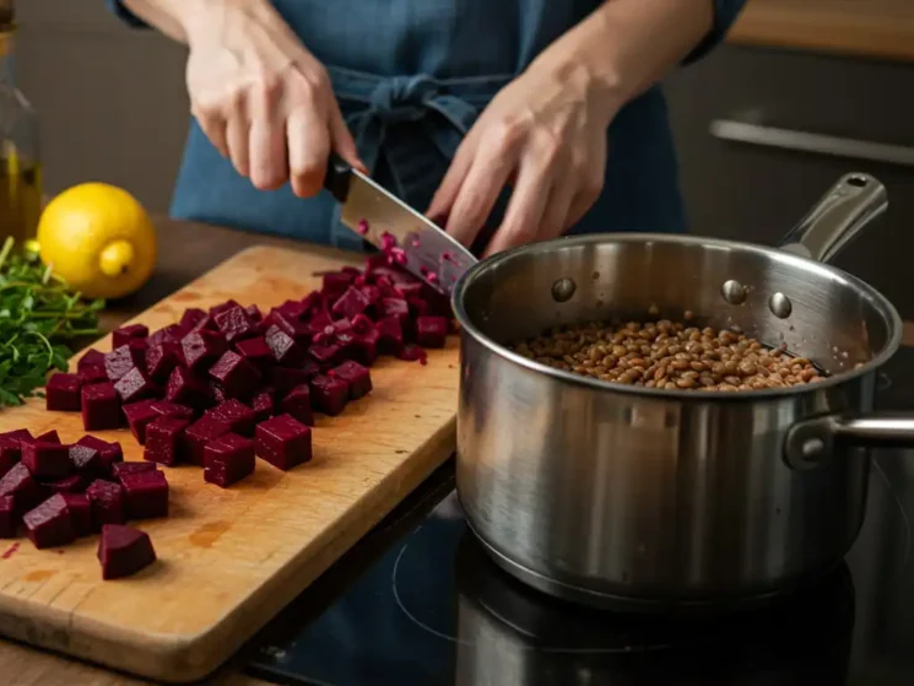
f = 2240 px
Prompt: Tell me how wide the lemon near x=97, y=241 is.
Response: 6.4 centimetres

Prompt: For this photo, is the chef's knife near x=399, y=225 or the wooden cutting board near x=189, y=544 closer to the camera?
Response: The wooden cutting board

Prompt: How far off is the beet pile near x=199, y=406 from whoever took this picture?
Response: 117.8 centimetres

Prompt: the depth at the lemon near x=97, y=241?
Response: 133.8 centimetres

